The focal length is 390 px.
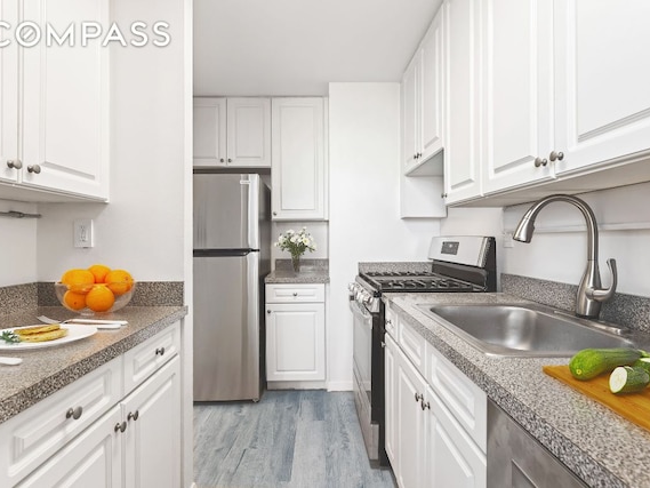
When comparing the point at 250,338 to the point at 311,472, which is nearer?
the point at 311,472

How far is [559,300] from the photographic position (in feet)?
5.01

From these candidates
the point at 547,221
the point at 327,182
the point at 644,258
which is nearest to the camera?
the point at 644,258

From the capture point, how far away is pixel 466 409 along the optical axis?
3.14ft

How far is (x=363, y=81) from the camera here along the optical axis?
3074 millimetres

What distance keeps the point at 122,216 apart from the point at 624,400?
5.76 ft

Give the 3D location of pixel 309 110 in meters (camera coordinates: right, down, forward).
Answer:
(-0.14, -1.16, 3.37)

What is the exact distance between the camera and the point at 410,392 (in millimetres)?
1489

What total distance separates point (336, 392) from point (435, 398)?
1999mm

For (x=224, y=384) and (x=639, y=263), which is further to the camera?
(x=224, y=384)

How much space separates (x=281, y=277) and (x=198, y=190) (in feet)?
3.04

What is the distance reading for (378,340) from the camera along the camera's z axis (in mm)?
2062

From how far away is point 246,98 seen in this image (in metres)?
3.38

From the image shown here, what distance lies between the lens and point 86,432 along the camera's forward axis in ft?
3.20

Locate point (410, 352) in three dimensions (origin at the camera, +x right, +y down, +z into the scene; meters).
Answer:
(0.33, 0.42, 1.50)

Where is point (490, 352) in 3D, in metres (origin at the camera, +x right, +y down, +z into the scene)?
(0.40, 0.26, 0.93)

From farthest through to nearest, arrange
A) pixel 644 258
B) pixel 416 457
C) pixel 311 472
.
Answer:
pixel 311 472 → pixel 416 457 → pixel 644 258

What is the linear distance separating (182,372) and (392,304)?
977 mm

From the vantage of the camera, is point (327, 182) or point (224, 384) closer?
point (224, 384)

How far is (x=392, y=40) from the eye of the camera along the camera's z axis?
8.12 feet

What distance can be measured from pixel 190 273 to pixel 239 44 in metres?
1.60

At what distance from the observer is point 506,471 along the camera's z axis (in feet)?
2.43

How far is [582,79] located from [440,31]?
4.26 ft
